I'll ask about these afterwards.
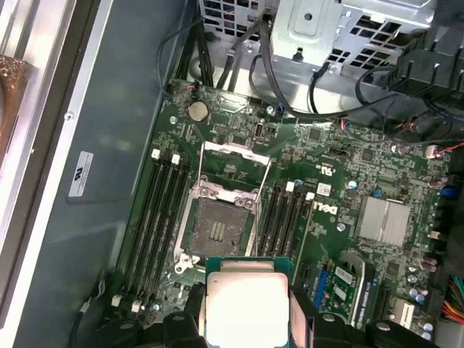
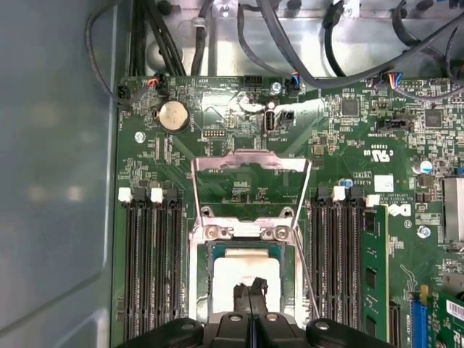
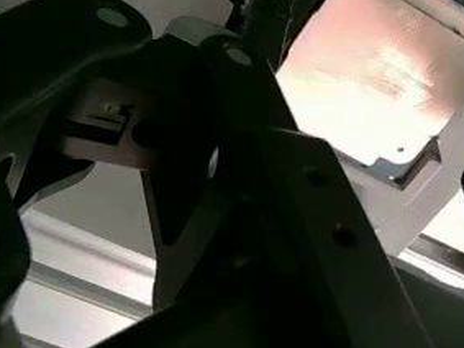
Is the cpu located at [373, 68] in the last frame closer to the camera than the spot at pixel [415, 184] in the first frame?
Yes.

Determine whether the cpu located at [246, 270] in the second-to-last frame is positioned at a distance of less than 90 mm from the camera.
No.

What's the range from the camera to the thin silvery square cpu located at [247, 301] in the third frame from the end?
149 mm.

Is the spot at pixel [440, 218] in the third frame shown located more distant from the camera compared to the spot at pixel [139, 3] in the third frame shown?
Yes.

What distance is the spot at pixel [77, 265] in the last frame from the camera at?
237 mm.

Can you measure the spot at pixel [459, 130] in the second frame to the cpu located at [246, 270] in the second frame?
178 mm.

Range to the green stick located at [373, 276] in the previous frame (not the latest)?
174 mm.

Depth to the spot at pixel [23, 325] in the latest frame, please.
260 mm.

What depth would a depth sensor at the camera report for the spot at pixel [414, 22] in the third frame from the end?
224 mm.

